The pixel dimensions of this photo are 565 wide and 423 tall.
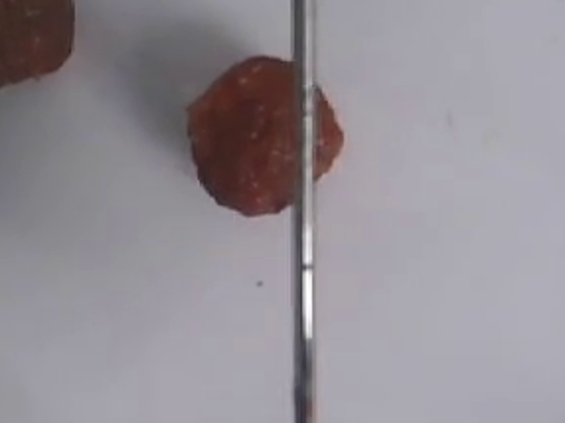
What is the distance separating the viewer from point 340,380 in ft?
0.556

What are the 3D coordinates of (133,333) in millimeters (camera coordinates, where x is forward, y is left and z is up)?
(177, 27, -22)

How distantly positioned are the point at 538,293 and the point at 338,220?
36 mm

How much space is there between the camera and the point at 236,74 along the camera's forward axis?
0.511 feet

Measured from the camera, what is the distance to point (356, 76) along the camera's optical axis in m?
0.172

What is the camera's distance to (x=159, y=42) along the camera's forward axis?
0.178 meters

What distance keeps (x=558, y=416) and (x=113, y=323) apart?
0.080 meters

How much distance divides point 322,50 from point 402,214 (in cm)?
3.2

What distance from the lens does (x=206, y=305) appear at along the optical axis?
0.572 ft

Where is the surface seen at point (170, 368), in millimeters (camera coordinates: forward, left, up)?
(175, 20, -28)

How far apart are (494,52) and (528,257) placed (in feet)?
0.117

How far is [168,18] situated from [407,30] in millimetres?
43

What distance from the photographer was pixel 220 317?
0.174 metres

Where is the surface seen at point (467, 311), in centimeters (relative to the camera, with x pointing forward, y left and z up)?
(16.6, -3.2, -1.7)

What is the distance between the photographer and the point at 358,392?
16.9 cm

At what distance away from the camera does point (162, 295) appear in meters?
0.176

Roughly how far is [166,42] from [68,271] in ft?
0.149

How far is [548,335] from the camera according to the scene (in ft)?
0.538
